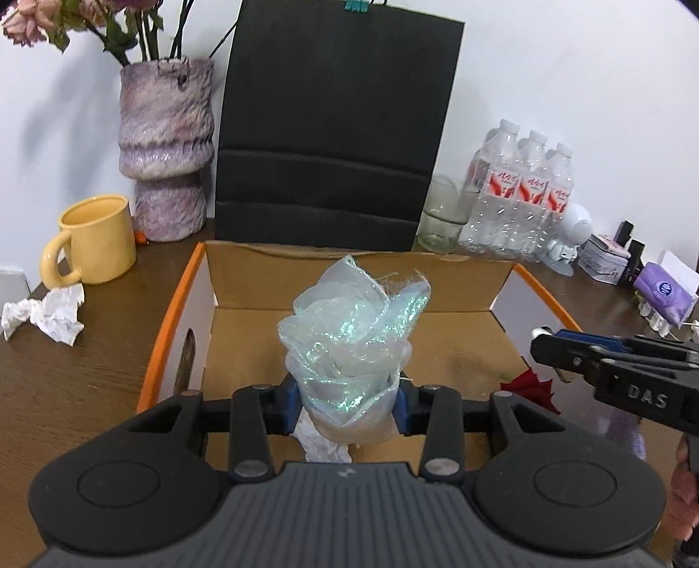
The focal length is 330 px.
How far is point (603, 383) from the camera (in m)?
0.118
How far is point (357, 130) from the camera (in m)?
0.338
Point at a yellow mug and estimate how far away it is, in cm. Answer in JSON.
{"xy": [95, 237], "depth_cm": 27.1}
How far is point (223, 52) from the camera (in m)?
0.334
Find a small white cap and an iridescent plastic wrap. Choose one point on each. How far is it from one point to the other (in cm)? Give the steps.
Small white cap: pixel (506, 125), depth ~ 41.0 cm
Iridescent plastic wrap: pixel (345, 334), depth ~ 12.7 cm
Offset in the image plane ~ 36.5 cm
Depth offset = 41.0 - 12.7 = 28.3 cm
Total distance = sqrt(offset in the image plane**2 + depth offset**2) = sqrt(36.5**2 + 28.3**2) = 46.2 cm
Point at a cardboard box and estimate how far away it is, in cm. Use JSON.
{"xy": [217, 344], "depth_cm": 26.6}
